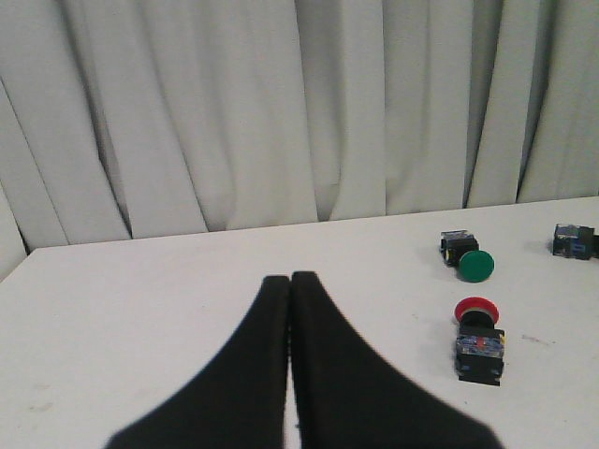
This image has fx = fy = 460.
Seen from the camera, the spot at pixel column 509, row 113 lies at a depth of 63 centimeters.
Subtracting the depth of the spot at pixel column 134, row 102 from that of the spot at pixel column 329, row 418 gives -54 centimeters.
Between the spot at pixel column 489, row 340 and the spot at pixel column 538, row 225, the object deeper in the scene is the spot at pixel column 538, row 225.
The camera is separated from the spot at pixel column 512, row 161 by 66 centimeters.
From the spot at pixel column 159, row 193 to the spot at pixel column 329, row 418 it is 64 centimeters.
